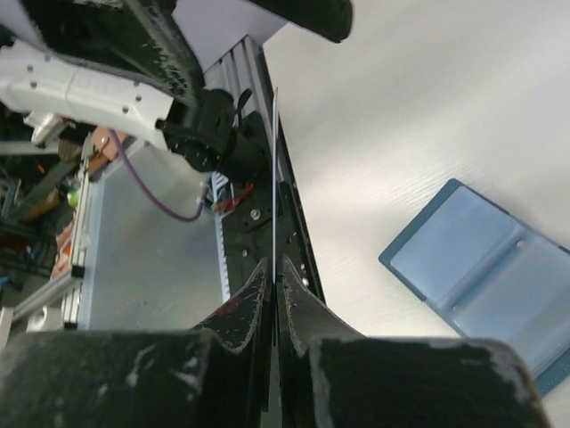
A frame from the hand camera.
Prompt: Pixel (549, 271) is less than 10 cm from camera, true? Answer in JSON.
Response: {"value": false}

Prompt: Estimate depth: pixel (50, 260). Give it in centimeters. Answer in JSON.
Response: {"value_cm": 298.6}

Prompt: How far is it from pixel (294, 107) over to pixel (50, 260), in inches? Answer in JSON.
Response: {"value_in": 128.2}

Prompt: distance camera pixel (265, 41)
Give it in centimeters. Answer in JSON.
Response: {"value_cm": 67.7}

